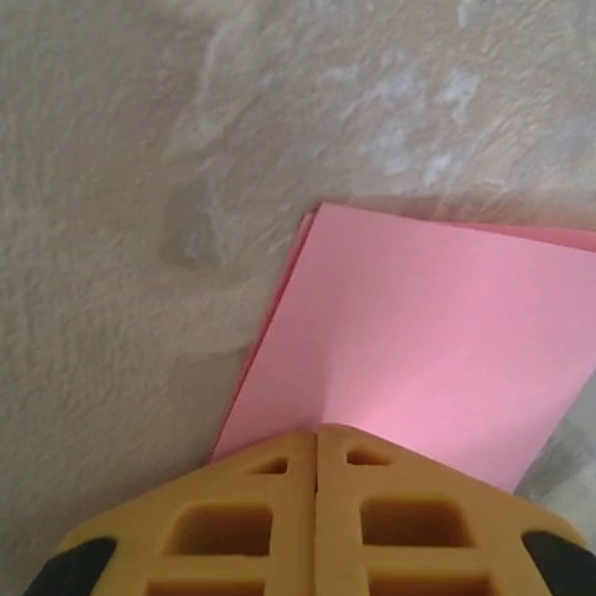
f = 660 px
If I'm the end effector, what's the offset to the pink paper near column 442, row 338 from my fingertips (millimetres)?
Answer:
Move the gripper 20 mm right, 10 mm up and 14 mm forward.
